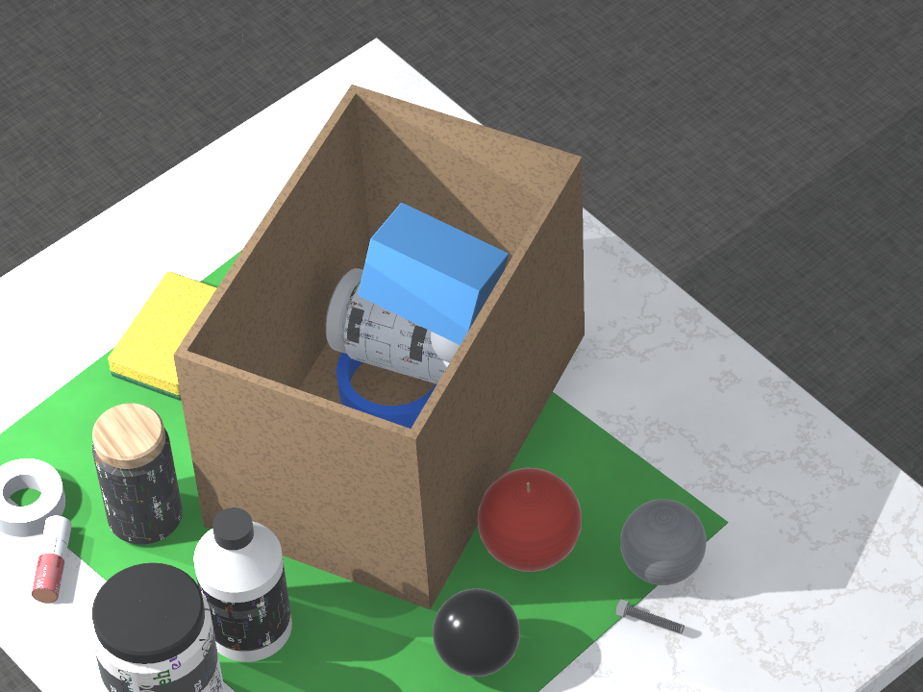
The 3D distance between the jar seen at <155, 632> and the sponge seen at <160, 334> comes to thirty-nine centimetres.
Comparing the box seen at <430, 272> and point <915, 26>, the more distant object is point <915, 26>.
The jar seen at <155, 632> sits two hundred twenty-eight centimetres from the camera.
